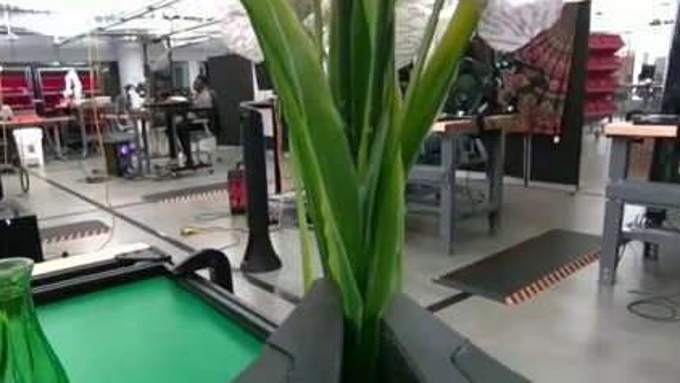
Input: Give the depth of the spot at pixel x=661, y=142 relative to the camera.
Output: 2.62 metres
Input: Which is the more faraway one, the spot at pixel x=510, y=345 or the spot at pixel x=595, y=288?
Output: the spot at pixel x=595, y=288
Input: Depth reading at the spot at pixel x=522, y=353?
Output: 2.06 metres
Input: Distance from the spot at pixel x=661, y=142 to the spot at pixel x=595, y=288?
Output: 0.76 metres
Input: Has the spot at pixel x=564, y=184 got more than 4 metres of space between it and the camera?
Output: yes
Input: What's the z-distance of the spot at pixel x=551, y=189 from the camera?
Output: 4.91 metres
